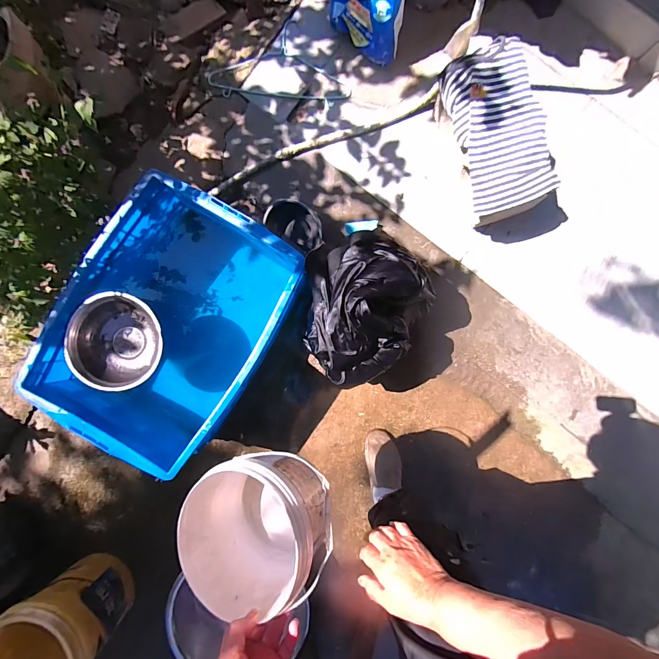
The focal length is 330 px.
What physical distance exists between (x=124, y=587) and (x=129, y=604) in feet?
0.225

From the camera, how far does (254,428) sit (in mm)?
1046

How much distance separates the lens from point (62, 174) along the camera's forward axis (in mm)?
811

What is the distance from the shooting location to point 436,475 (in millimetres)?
1022

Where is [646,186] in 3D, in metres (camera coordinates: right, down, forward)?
(0.947, -0.425, 0.989)

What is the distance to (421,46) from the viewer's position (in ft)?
3.290

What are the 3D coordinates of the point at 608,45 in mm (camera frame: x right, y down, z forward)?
(829, -844, 984)

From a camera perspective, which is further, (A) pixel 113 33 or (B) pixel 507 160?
(A) pixel 113 33

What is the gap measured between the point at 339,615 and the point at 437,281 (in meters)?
1.042

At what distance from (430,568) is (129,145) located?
1.362 m

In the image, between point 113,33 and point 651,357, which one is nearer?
point 651,357

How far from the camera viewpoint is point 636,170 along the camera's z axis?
0.989 m

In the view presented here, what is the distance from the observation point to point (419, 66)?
99.9cm

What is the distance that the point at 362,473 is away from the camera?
1.033 metres

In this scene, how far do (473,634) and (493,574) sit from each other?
0.803 m

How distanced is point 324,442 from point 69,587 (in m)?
0.789

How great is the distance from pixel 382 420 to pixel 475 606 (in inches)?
24.93

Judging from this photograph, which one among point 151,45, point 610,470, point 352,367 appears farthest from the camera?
point 151,45

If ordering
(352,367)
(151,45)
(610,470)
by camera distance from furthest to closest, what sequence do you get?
(151,45) → (610,470) → (352,367)

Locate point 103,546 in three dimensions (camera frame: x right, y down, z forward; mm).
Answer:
(-723, 694, 1060)

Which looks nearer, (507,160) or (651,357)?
(507,160)

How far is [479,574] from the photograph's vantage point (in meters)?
1.012

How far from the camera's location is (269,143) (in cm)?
103.9
